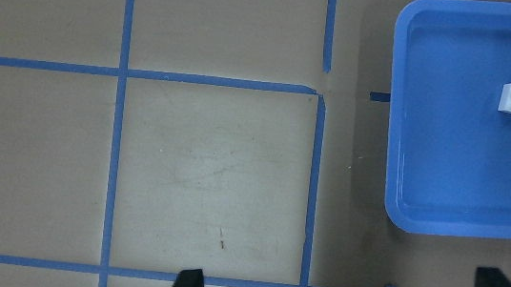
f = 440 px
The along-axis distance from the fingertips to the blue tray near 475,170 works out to 36.1 centimetres.
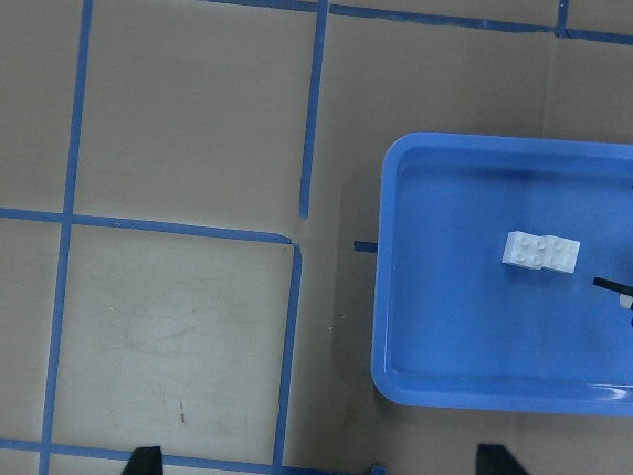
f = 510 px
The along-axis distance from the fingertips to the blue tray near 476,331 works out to 36.2 centimetres.
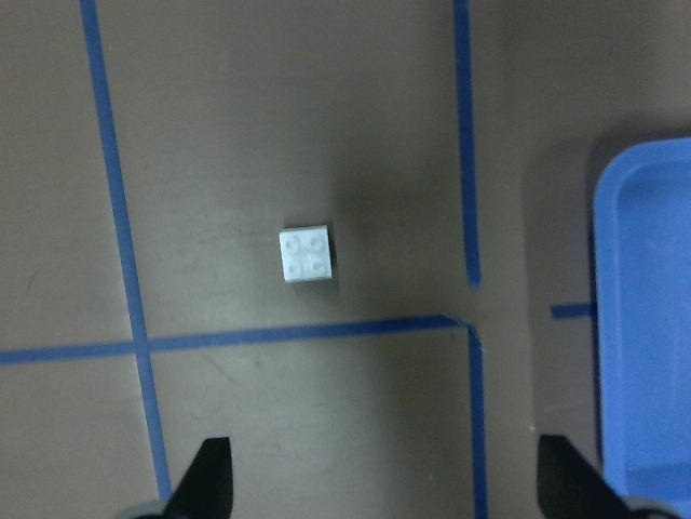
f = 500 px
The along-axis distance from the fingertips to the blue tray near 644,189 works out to 18.2 centimetres.
